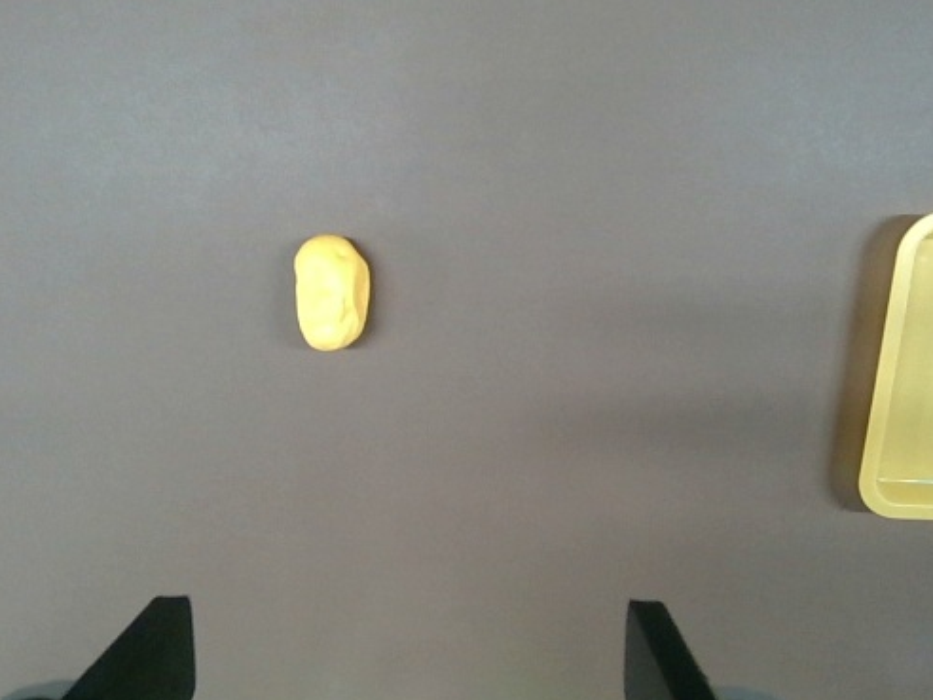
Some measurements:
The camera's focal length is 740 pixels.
Q: Robot, how far are your fingertips from the potato (mm)?
A: 442 millimetres.
